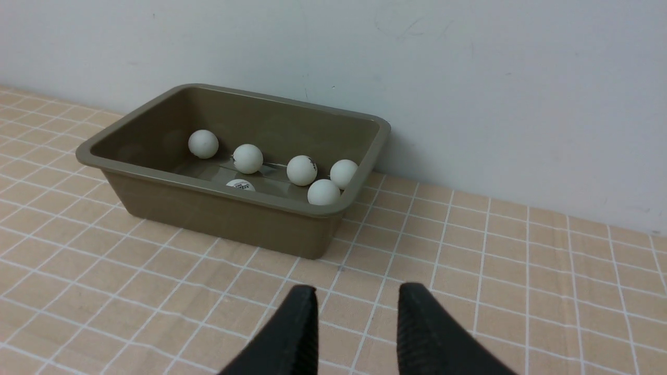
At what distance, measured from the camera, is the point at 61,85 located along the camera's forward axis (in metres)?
0.807

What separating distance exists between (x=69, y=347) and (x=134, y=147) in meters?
0.245

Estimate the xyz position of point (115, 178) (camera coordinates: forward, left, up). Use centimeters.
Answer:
(50.8, 24.4, 1.8)

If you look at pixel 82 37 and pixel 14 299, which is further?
pixel 82 37

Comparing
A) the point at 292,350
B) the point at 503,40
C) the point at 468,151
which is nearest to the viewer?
the point at 292,350

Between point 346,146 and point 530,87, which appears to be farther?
point 346,146

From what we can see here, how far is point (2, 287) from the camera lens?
1.532 feet

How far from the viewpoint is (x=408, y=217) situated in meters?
0.588

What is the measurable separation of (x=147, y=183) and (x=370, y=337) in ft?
0.907

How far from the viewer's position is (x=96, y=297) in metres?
0.461

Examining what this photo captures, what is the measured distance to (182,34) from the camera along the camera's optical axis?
0.665 meters

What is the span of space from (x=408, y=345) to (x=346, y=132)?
52.8 centimetres

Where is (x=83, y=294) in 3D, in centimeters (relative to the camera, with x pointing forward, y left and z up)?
(46.3, 25.3, -9.6)

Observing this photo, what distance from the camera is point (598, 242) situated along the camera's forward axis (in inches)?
22.22

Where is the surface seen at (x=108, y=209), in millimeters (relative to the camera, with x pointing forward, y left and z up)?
(575, 285, -16)

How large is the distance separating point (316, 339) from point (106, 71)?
780 mm

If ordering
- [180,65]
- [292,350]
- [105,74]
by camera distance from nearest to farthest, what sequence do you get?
1. [292,350]
2. [180,65]
3. [105,74]

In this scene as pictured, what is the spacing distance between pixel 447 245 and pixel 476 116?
0.539ft

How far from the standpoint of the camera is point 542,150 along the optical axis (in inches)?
22.75

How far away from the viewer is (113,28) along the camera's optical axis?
2.300ft

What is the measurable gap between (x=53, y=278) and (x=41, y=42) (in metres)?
0.481

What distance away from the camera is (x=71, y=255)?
0.507 meters
